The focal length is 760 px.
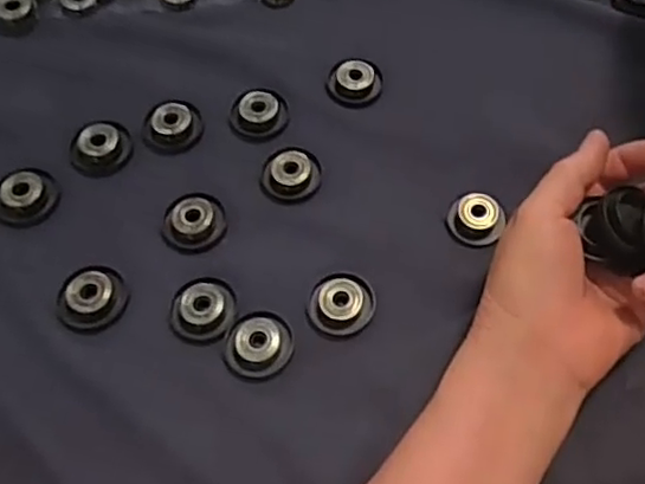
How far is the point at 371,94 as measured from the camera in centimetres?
45.1

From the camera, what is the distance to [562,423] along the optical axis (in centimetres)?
32.0

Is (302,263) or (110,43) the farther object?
(110,43)

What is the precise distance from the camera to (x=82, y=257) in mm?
415

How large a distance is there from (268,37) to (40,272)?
19.0cm

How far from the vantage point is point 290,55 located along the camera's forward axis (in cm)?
46.6

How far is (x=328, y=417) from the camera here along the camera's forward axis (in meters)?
0.36

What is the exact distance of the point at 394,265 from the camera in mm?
396

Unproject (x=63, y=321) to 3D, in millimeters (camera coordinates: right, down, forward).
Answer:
(-124, 38, 391)

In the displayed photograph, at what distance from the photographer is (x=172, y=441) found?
14.05 inches

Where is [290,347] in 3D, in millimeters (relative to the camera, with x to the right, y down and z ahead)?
(-14, 51, 378)

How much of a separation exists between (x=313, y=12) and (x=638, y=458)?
32.3cm

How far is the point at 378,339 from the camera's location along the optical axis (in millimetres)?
376

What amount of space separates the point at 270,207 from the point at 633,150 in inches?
7.59

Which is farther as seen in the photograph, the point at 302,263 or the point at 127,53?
the point at 127,53

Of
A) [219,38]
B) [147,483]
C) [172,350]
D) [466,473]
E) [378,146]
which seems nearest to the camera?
[466,473]

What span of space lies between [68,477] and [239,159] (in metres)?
0.18

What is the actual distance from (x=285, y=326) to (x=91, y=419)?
0.312 ft

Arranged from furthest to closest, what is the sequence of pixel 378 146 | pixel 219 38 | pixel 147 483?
pixel 219 38 > pixel 378 146 > pixel 147 483

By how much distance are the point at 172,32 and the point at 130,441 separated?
253mm

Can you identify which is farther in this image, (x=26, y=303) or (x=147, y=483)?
(x=26, y=303)

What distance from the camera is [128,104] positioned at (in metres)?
0.45

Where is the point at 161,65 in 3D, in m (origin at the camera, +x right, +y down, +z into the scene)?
(-0.094, -0.106, 0.464)
